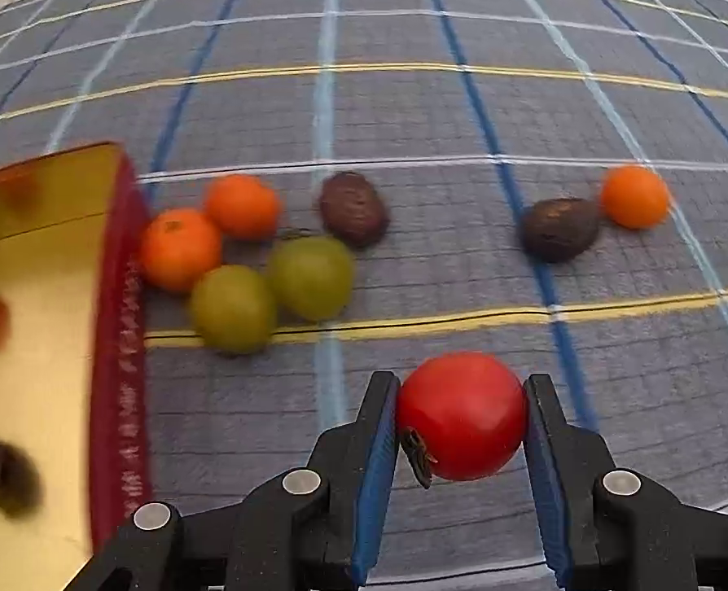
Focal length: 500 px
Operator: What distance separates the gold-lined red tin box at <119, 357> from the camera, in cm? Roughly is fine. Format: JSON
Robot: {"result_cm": 18}
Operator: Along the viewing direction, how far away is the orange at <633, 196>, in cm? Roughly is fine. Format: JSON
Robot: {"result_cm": 23}
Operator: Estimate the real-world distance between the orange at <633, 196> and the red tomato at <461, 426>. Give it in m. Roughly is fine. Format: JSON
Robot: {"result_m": 0.19}
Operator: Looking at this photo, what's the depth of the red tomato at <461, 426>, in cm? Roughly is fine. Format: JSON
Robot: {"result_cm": 10}
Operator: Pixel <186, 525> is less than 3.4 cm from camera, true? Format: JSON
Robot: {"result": false}
